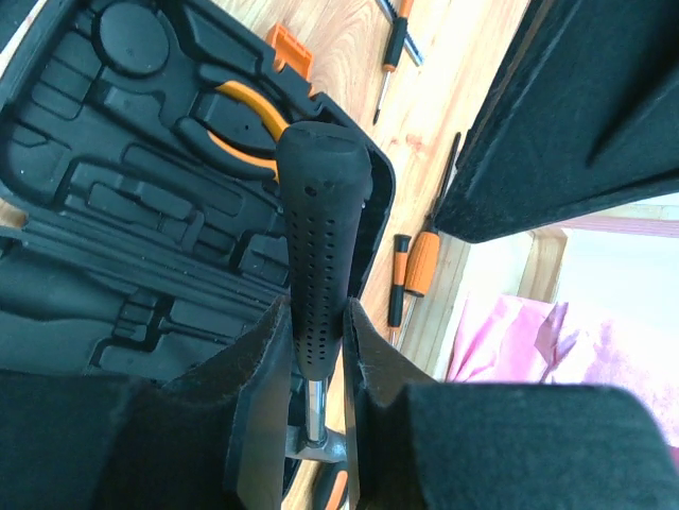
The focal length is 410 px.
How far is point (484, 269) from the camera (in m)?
0.515
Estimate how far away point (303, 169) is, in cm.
9.7
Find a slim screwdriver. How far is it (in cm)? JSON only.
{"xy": [399, 29], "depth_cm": 35.8}
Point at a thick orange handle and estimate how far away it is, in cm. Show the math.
Location: (422, 257)
Edges: (414, 295), (429, 232)
Size in the image = √((429 - 414)² + (295 - 232)²) = 65 px
Physical size ≈ 6.5 cm
Depth = focal length × physical size / size in the image = 410 × 6.5 / 65 = 41.0 cm
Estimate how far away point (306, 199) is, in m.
0.102
